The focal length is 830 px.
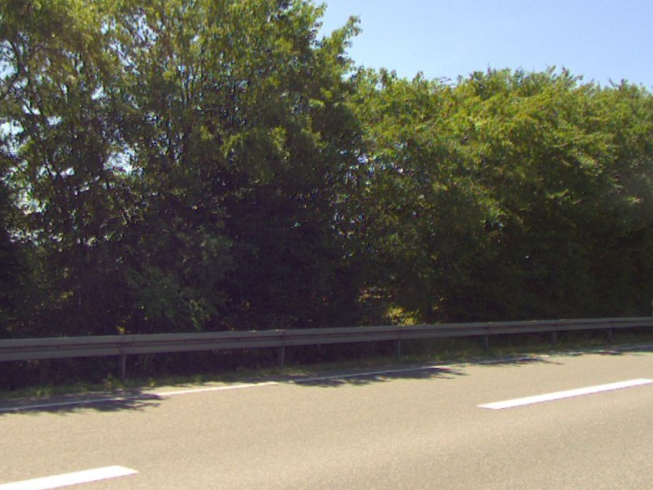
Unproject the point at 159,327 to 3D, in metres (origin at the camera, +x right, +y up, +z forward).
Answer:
(-3.43, -1.63, 16.77)

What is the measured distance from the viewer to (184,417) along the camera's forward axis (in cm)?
948

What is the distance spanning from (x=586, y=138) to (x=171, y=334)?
17547 mm

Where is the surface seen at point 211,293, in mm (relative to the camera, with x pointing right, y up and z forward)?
(-2310, -924, 16708)

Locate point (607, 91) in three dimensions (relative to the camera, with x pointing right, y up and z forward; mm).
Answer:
(10069, 5377, 33787)

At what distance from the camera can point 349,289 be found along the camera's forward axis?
20.6 m

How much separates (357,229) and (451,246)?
3852 mm

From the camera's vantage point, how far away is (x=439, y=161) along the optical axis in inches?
958

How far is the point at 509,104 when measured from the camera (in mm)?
26697

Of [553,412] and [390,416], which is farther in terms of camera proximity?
[553,412]

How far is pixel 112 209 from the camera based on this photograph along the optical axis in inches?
609

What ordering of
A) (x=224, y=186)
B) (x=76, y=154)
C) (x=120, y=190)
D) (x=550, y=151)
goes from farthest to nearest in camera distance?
1. (x=550, y=151)
2. (x=224, y=186)
3. (x=120, y=190)
4. (x=76, y=154)

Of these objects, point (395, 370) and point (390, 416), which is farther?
point (395, 370)

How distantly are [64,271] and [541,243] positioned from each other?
2059 centimetres

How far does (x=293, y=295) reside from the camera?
1925 cm

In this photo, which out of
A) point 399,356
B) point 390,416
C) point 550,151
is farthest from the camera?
point 550,151

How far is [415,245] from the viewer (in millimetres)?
21236

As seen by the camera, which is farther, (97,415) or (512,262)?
(512,262)

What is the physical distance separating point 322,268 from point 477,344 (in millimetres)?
5414

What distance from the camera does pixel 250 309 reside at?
60.8 ft

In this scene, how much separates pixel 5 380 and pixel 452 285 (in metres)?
15.5

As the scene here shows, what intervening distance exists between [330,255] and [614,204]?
1430 cm

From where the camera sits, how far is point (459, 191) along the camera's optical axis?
21203mm
